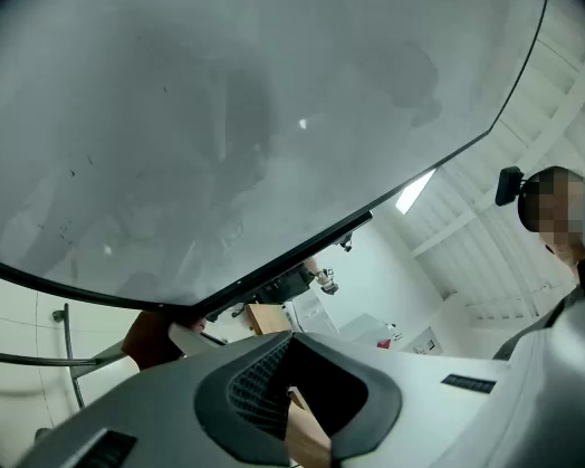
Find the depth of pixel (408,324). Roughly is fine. 77 in
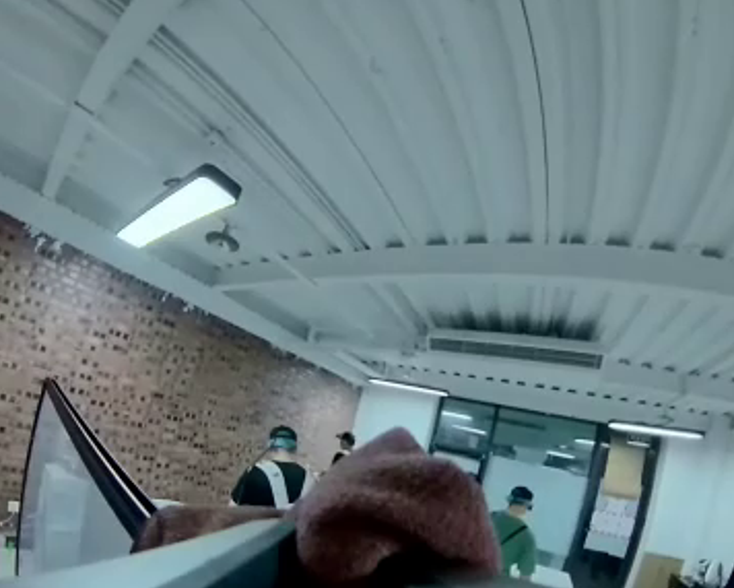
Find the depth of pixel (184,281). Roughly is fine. 102 in
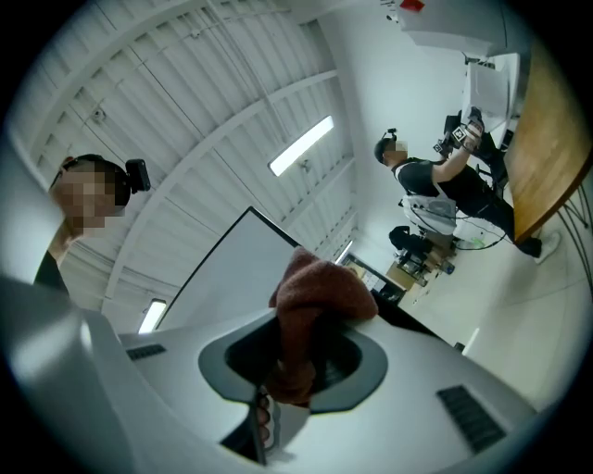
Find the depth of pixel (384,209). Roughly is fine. 123 in
